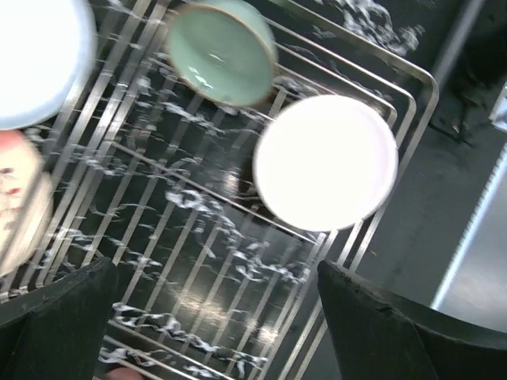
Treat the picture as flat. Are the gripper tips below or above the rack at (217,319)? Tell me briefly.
The gripper tips appear above the rack at (217,319) in the picture.
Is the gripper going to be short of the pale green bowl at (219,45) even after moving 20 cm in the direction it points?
Yes
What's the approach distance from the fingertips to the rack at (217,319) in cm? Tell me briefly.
Approximately 10.7 cm.
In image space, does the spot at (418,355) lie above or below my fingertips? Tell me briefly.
The spot at (418,355) appears below the fingertips in the picture.
